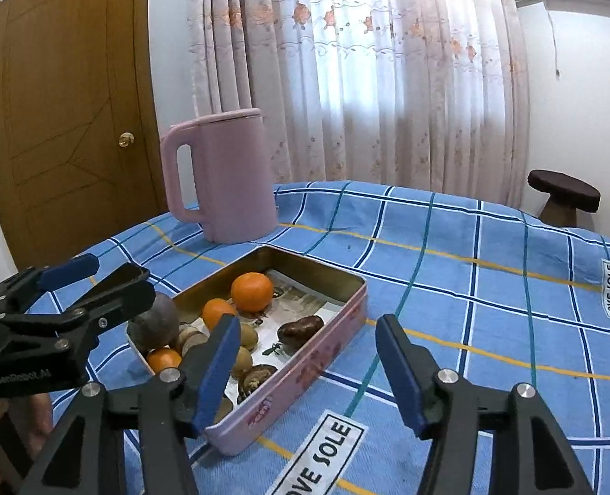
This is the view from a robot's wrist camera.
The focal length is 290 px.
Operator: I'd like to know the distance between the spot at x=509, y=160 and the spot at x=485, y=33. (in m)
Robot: 0.971 meters
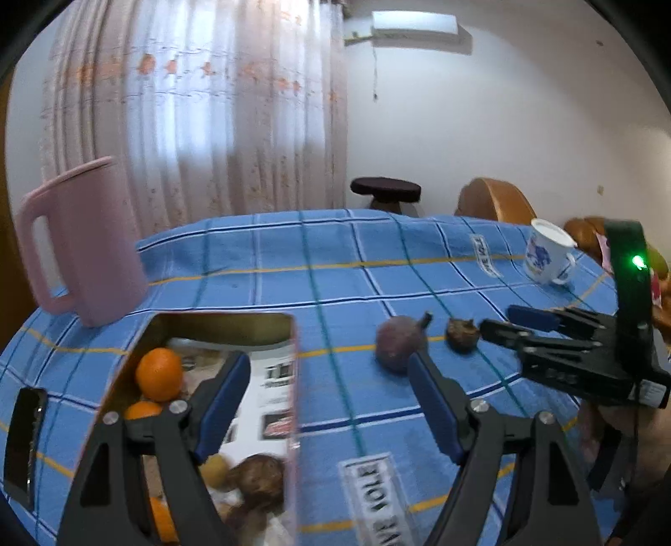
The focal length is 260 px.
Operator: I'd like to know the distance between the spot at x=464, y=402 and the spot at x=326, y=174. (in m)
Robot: 2.219 meters
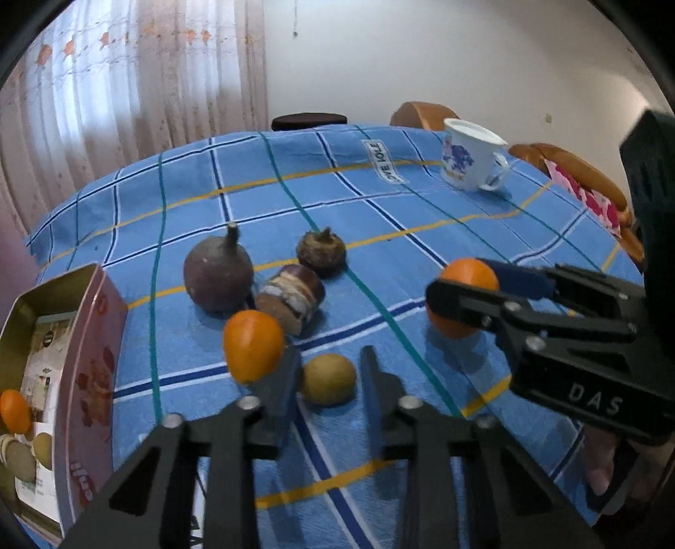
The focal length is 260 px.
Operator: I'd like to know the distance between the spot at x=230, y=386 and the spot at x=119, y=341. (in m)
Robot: 0.102 meters
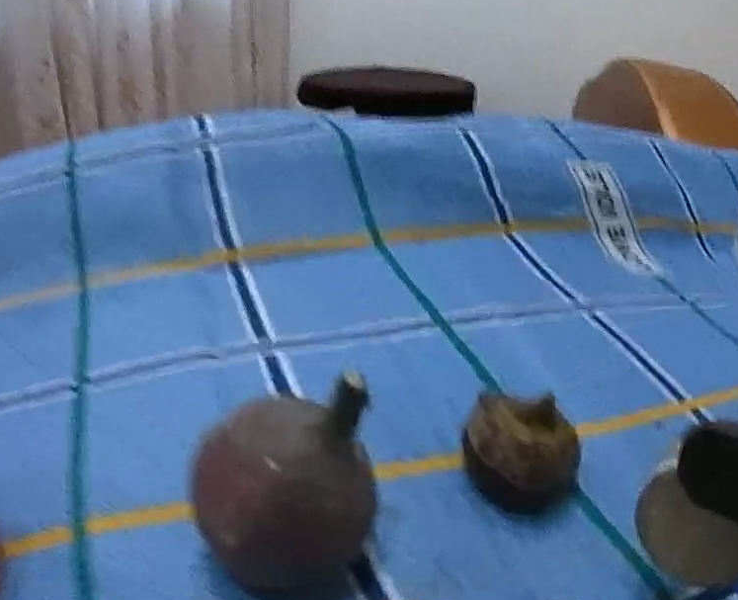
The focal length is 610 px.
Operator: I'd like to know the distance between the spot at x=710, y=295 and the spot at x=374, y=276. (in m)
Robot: 0.199 meters
